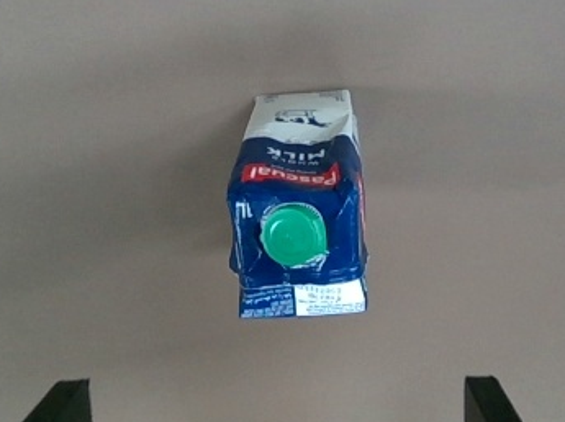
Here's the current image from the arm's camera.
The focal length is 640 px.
Q: What's the actual width across the green cap, in m?
A: 0.033
